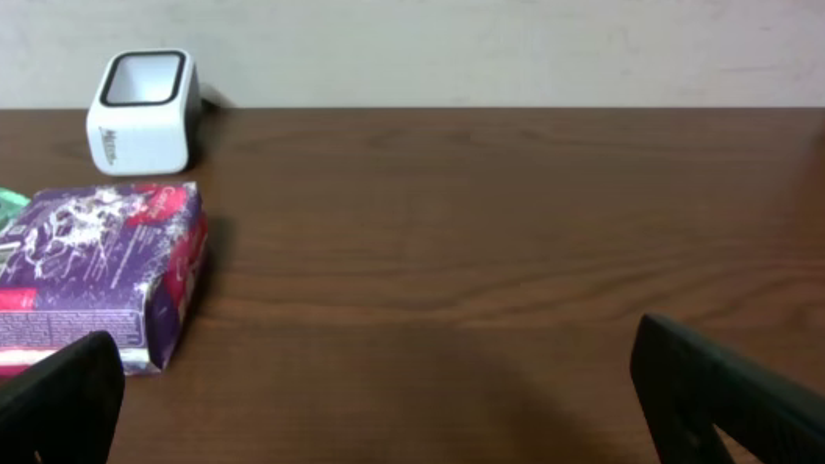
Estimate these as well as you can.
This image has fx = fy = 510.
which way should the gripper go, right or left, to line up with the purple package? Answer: left
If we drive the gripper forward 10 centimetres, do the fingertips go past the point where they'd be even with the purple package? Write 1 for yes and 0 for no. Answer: 0
